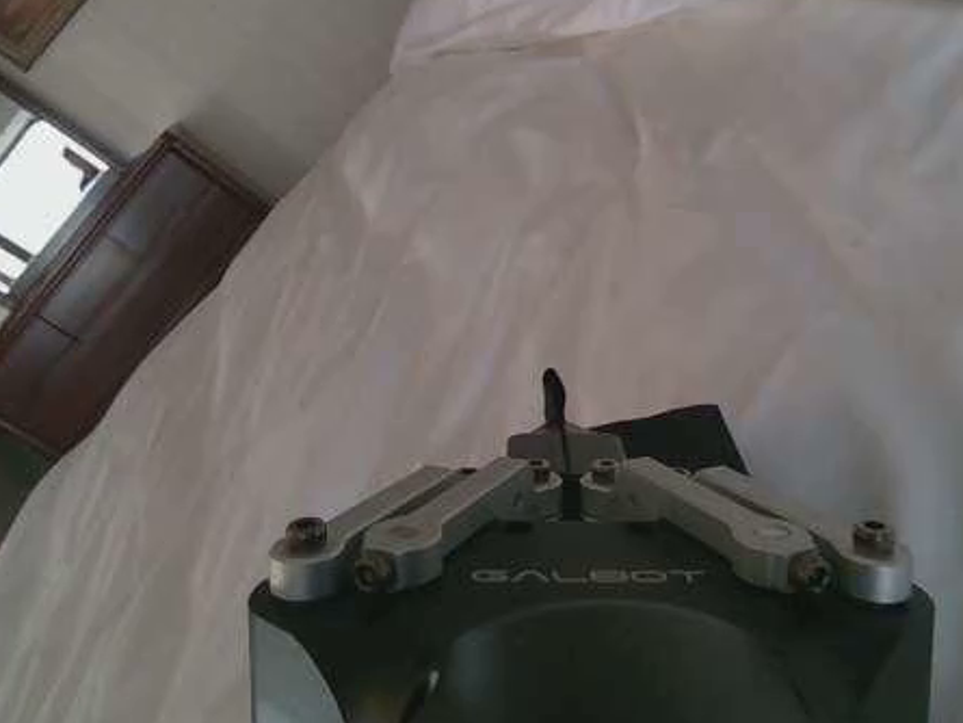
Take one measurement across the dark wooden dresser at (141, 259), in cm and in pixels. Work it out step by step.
Physical size ≈ 109.8 cm
Endpoints: (1, 426), (219, 168)
Size in the image = √((219 - 1)² + (426 - 168)²) = 338 px
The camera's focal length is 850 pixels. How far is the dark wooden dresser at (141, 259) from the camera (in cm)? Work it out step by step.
Distance = focal length · physical size / size in the image = 850 · 109.8 / 338 = 276.1 cm
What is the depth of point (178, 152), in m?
2.75
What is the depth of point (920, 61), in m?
0.36
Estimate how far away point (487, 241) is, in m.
0.60
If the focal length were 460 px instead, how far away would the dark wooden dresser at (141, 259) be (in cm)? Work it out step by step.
Distance = focal length · physical size / size in the image = 460 · 109.8 / 338 = 149.4 cm
